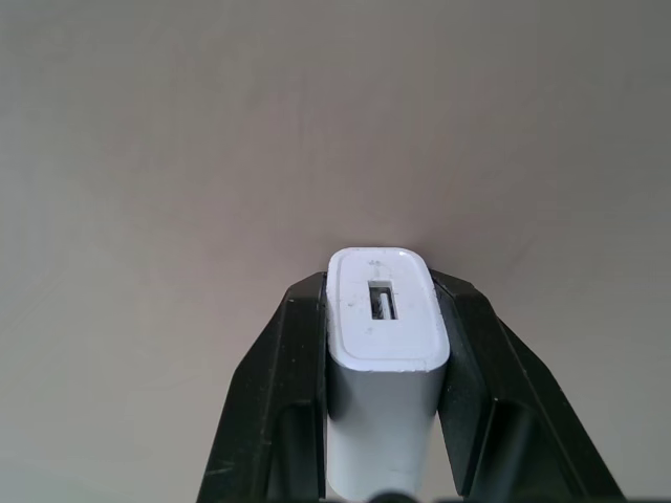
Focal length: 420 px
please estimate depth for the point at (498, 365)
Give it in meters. 0.064 meters.
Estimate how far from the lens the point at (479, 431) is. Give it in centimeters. 6.2 centimeters.
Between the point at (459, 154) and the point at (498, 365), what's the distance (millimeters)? 48 millimeters.
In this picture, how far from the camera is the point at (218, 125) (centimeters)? 9.0 centimeters.
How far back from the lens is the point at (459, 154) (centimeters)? 9.1 centimeters.
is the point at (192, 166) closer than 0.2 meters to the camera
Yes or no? Yes.
